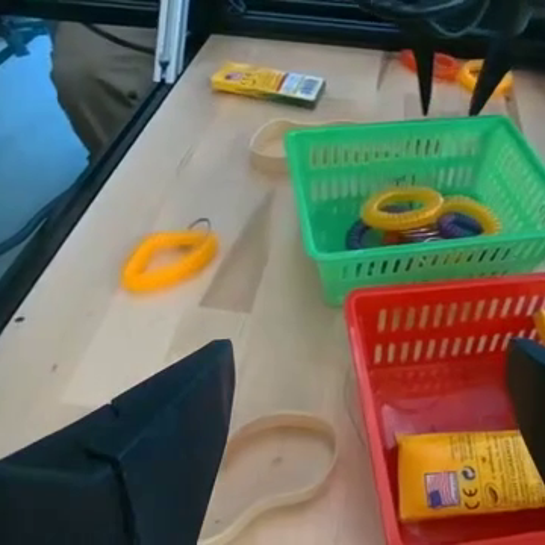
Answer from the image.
Aligning the fingers with the green basket at (x=467, y=156), as seen in the wrist camera, takes a vertical move of one centimetre up.
Centering the tool tip on the red basket at (x=433, y=330) calls for a sideways translation of four centimetres to the right.
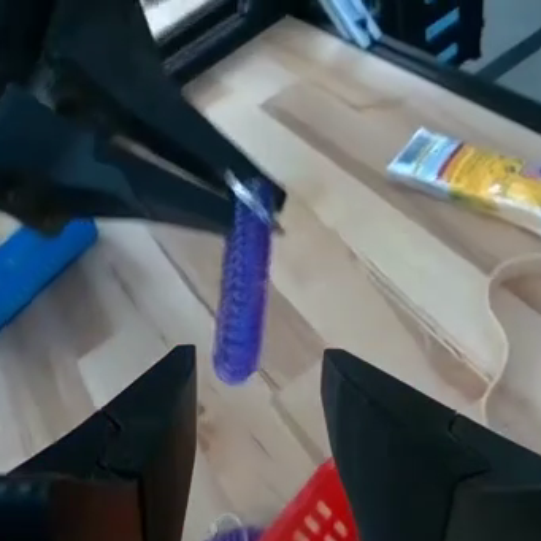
Aligning the fingers with the red basket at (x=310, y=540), as seen in the wrist camera, takes a vertical move of eleven centimetres down.
Centering the tool tip on the red basket calls for a sideways translation of three centimetres to the right.
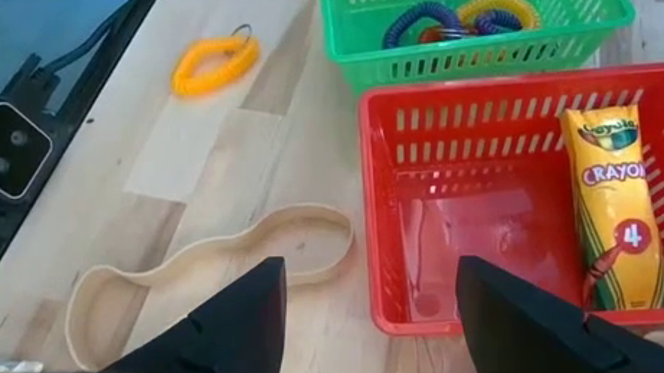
Centering the tool tip on the yellow packet at (x=617, y=222) calls for a sideways translation of eleven centimetres to the right.
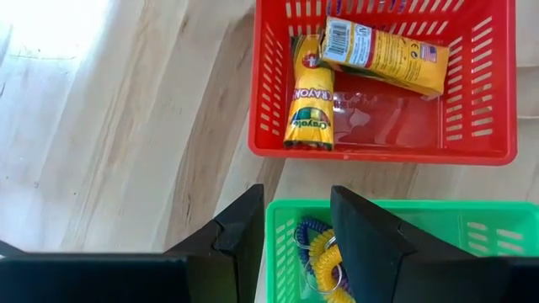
Centering the tool tip on the red basket at (x=456, y=129) calls for a sideways translation of twelve centimetres to the right.
